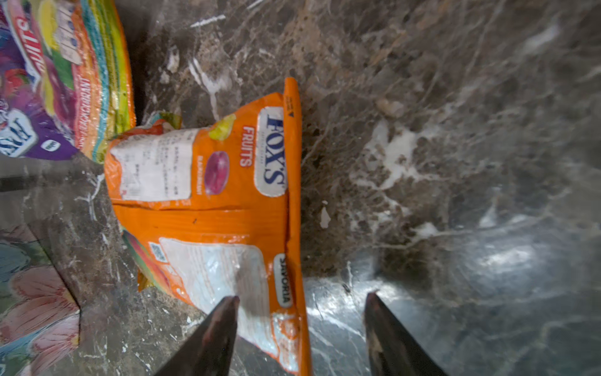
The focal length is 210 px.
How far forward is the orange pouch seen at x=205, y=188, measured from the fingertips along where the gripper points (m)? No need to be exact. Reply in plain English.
Only counting the approach direction, the orange pouch seen at x=205, y=188 is forward of the fingertip plane by 0.02 metres.
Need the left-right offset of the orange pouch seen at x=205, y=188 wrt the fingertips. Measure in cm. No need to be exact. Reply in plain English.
The left-right offset of the orange pouch seen at x=205, y=188 with respect to the end effector is 4 centimetres left.
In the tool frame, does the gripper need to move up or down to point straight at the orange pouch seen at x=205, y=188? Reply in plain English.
In the end effector's frame, the vertical direction toward the orange pouch seen at x=205, y=188 is up.
